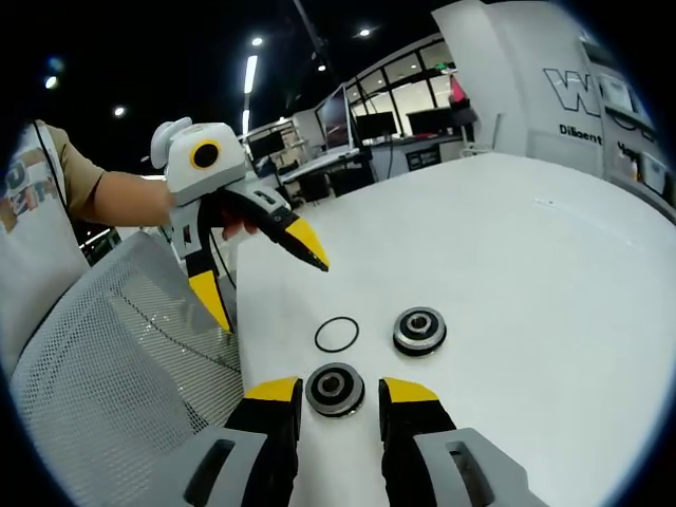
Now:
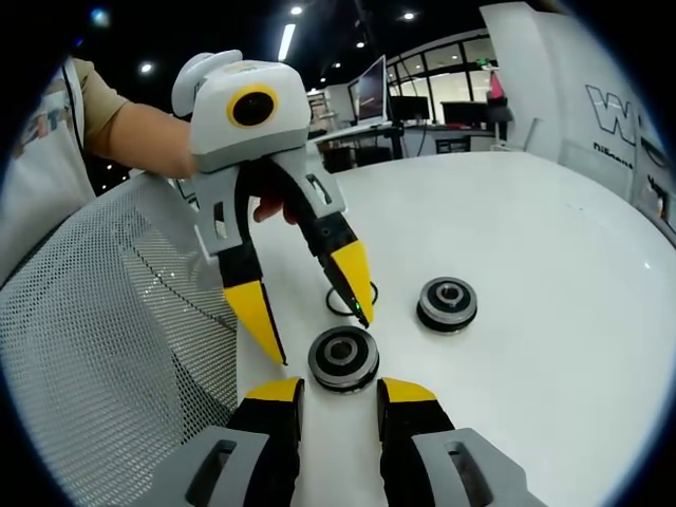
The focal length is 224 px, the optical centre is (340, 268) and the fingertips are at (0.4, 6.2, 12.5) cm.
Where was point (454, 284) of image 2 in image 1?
[422, 313]
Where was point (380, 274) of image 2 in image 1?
[360, 307]
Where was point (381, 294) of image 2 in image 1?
[361, 331]
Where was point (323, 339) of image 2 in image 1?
[316, 376]
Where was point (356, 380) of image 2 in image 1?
[346, 406]
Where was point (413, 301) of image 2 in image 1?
[389, 333]
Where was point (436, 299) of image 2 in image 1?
[408, 330]
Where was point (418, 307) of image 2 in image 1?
[394, 339]
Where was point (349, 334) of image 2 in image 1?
[336, 369]
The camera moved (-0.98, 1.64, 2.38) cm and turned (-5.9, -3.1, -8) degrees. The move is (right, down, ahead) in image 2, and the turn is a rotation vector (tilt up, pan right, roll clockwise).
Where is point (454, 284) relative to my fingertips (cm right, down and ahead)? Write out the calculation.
In image 1: (422, 313)
Lens distortion: too large to triangulate
Depth by eye ≈ 14.7 cm
Right of the camera ≈ 8.3 cm
Down from the camera ≈ 1.2 cm
From the fingertips = (right, down, depth) - fingertips = (8.3, 1.2, 14.7) - (0.4, 6.2, 12.5) = (7.9, -5.0, 2.2) cm
Is that point where the fingertips would close? no
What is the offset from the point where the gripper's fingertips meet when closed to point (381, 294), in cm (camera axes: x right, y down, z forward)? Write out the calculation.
In image 1: (361, 331)
Lens distortion: small
With the camera's turn undone = (361, 331) rotated by (5.9, 3.1, 8) degrees = (365, 310)
Parallax in x = 365 - 381 = -16 px
Pixels from centre = 365 - 340 = 25 px
Depth = (focal length × move right - pixels from centre × move ahead) / parallax = (224 × (-0.98) - 25 × 2.38) / (-16) = (-219.52 - 59.5) / (-16) = -279.02 / (-16) = 17.4 cm
Right of the camera = (x - centre x) × depth / focal length = (381 - 340) × 17.4 / 224 = 3.2 cm
Down from the camera = (y - centre y) × depth / focal length = (294 - 268) × 17.4 / 224 = 2.0 cm
From the fingertips = (right, down, depth) - fingertips = (3.2, 2.0, 17.4) - (0.4, 6.2, 12.5) = (2.8, -4.2, 4.9) cm
Is that point where the fingertips would close? no
